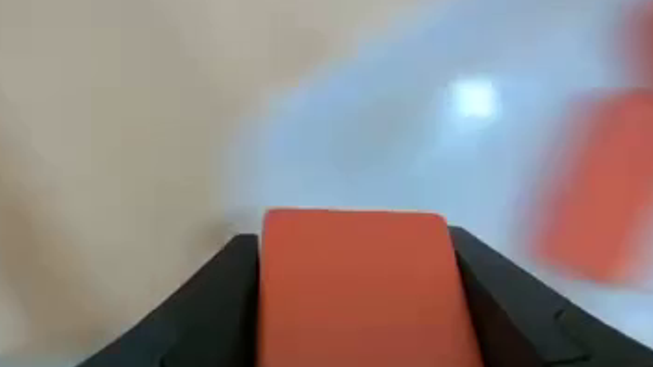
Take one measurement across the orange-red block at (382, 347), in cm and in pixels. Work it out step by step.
True size ≈ 2.9 cm
Edge pixels: (257, 343), (480, 351)
Size in the image = √((480 - 257)² + (351 - 343)²) = 223 px
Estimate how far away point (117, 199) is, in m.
0.25
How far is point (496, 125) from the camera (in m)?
0.23
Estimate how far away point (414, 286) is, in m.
0.09
